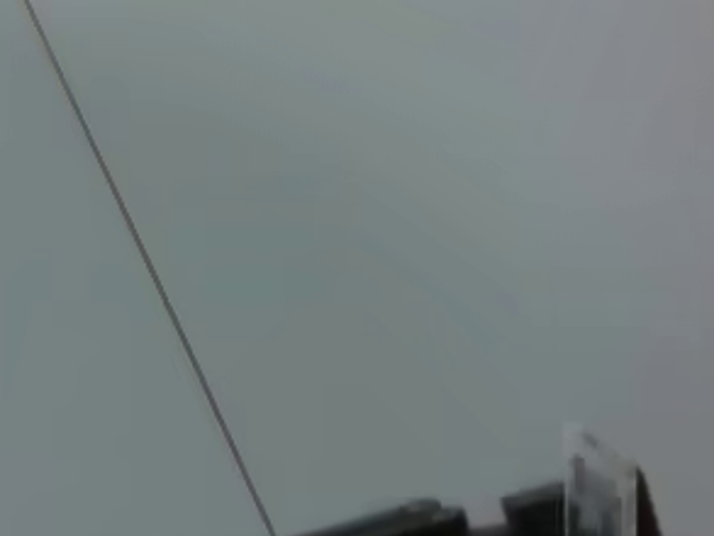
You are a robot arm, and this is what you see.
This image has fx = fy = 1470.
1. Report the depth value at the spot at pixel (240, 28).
I'd say 61.2 cm.
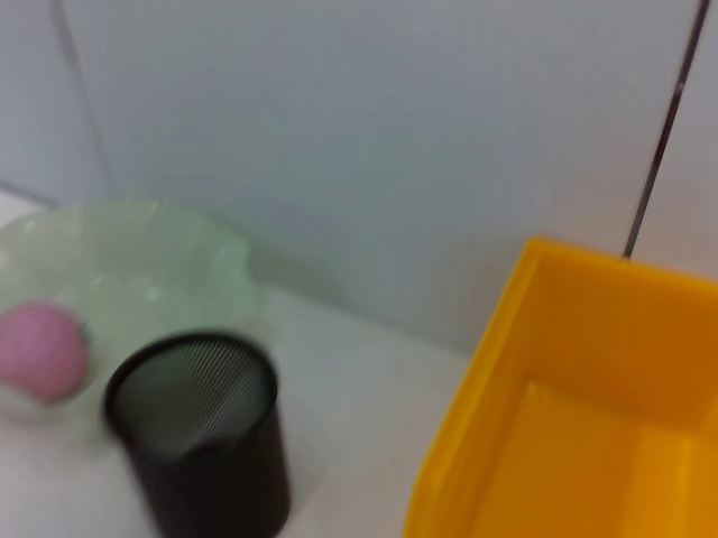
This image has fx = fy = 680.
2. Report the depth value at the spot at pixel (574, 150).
I'd say 35.3 cm.
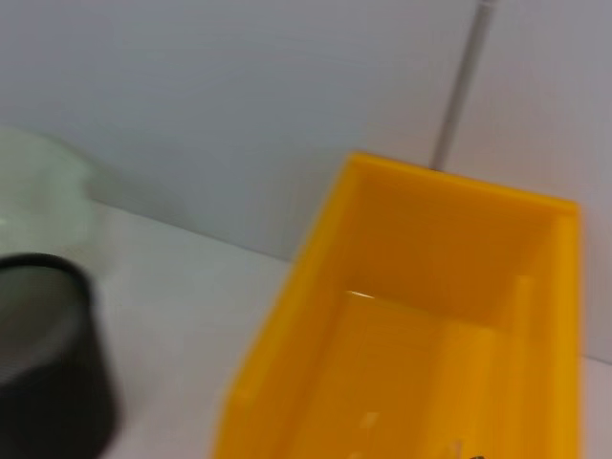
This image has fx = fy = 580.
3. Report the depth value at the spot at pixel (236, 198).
I'd say 43.9 cm.
